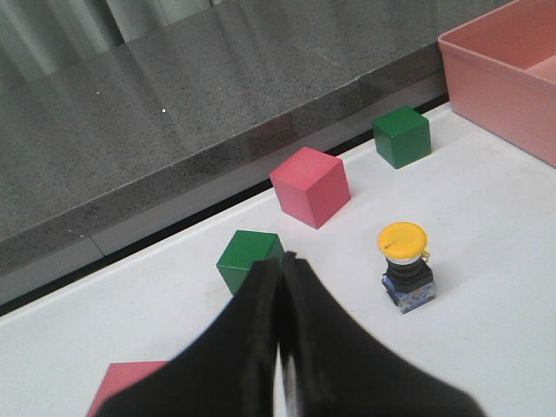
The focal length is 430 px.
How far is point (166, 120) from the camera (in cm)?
58.7
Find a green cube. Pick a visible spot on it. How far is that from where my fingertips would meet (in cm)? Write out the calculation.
Where the fingertips would meet: pixel (276, 312), depth ~ 11.6 cm
Green cube: pixel (402, 134), depth ~ 49.1 cm
Ahead = object depth - fingertip depth = 49.1 - 11.6 = 37.5 cm
Right of the fingertips ~ 14.2 cm
Down from the fingertips ~ -9.8 cm
Straight-line distance = sqrt(ahead**2 + right**2 + down**2) = sqrt(37.5**2 + 14.2**2 + (-9.8)**2) = 41.3 cm
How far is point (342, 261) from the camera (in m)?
0.439
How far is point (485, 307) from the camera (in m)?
0.361
